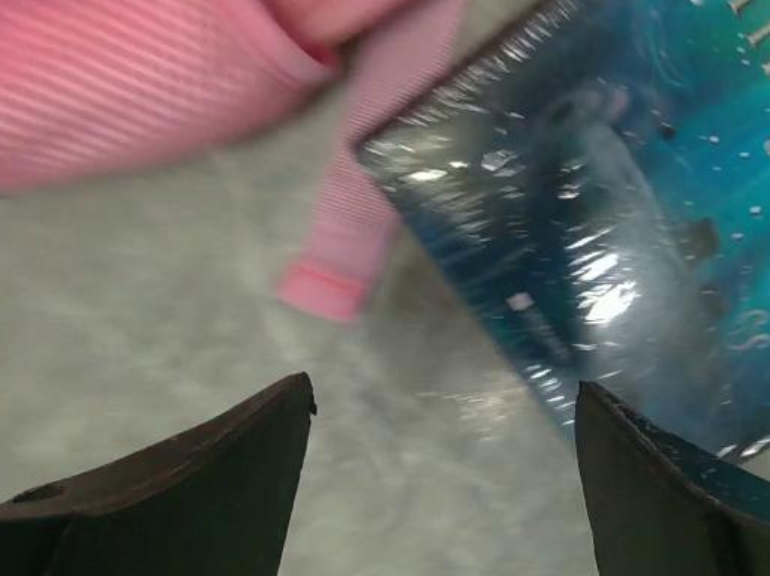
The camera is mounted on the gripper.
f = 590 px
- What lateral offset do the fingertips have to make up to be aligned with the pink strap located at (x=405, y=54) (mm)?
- Left: 14 millimeters.
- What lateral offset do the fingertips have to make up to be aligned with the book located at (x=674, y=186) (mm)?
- Right: 64 millimeters.
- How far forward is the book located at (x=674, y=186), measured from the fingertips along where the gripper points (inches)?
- 2.1 inches.
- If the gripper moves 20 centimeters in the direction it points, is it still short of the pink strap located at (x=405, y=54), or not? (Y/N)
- N.
